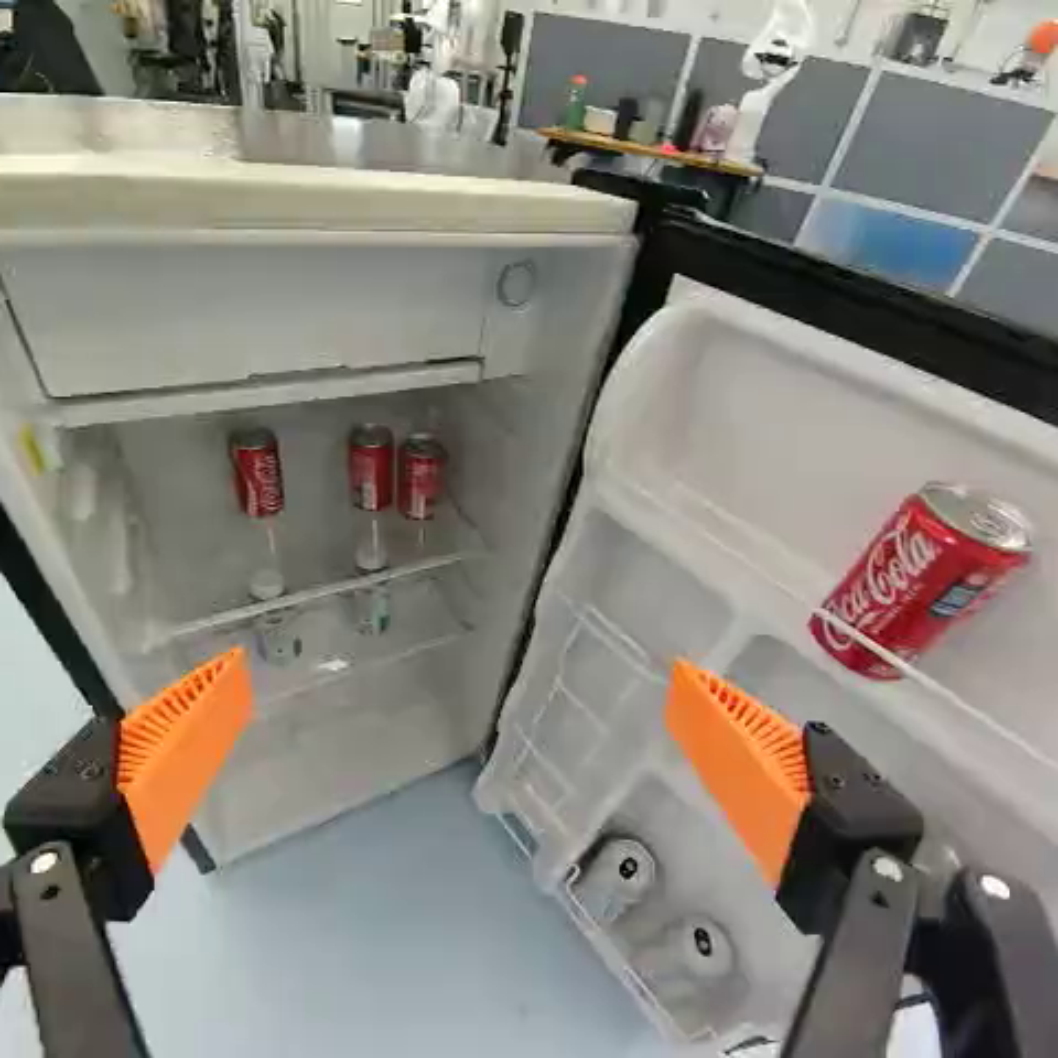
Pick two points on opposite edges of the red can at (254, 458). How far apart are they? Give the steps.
True span ≈ 10.6 cm
Opposite edges: (250, 427), (263, 514)
Span in the image = √((263 - 250)² + (514 - 427)²) = 88 px
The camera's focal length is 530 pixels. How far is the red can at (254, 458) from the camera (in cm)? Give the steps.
Distance from the camera = focal length × true span / span in the image = 530 × 10.6 / 88 = 63.8 cm
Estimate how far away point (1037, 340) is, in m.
0.23
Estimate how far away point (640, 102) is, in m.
2.66
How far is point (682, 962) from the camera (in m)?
0.55
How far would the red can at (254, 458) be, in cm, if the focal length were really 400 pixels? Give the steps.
Distance from the camera = focal length × true span / span in the image = 400 × 10.6 / 88 = 48.2 cm
